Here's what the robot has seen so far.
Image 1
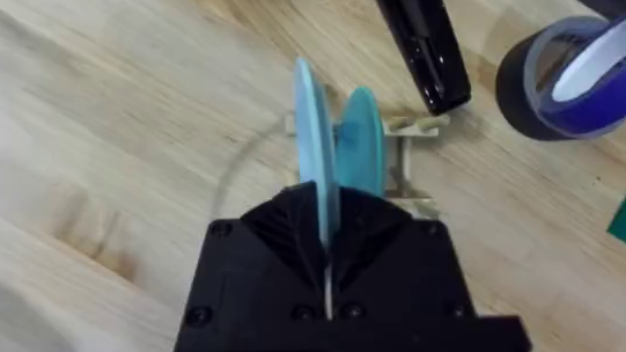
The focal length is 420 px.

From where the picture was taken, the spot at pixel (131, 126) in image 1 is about 356 millimeters away.
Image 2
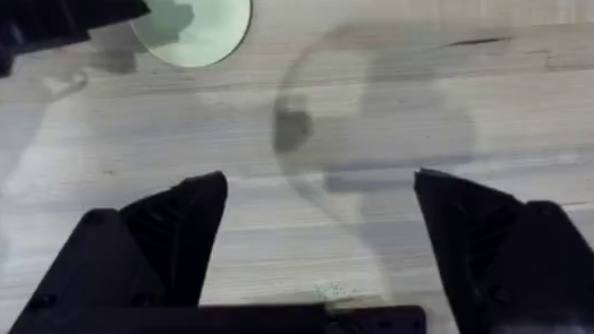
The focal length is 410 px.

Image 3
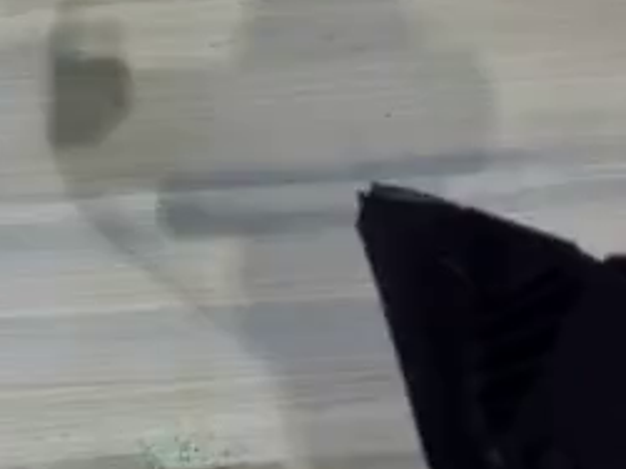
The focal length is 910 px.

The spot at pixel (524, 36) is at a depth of 428 millimeters.
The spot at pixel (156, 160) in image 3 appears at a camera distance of 412 millimeters.
